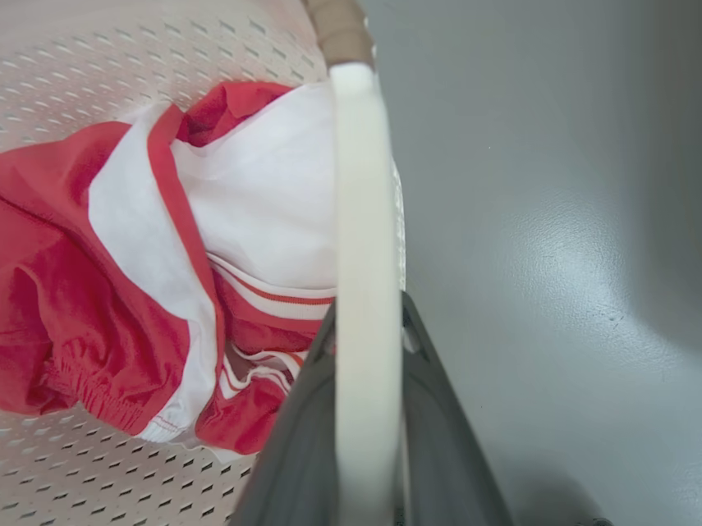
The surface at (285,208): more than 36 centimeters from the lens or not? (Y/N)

N

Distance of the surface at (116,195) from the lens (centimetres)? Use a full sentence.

The surface at (116,195) lies at roughly 16.1 centimeters from the camera.

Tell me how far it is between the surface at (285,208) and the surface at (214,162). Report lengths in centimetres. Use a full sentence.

From the surface at (285,208) to the surface at (214,162) it is 3.8 centimeters.

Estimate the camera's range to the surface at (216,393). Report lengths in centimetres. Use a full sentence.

The camera is separated from the surface at (216,393) by 18.0 centimeters.

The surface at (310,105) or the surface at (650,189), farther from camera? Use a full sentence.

Comparing how far the surface at (310,105) and the surface at (650,189) are from the camera, the farther is the surface at (650,189).

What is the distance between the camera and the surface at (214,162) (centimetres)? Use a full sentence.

The distance from the camera to the surface at (214,162) is 17.1 centimeters.

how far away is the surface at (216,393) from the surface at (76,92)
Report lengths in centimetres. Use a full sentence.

The estimated distance from the surface at (216,393) to the surface at (76,92) is 15.7 centimeters.

